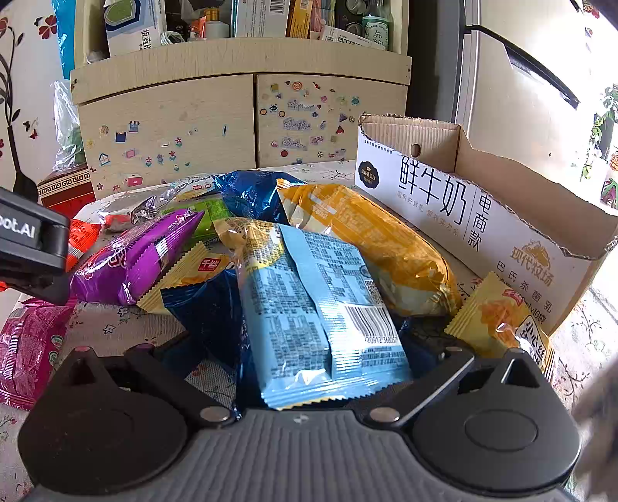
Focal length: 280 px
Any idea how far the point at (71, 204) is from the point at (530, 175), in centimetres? 84.0
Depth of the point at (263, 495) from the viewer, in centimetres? 3.5
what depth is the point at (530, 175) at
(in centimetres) 26.9
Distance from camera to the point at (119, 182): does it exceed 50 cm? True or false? False
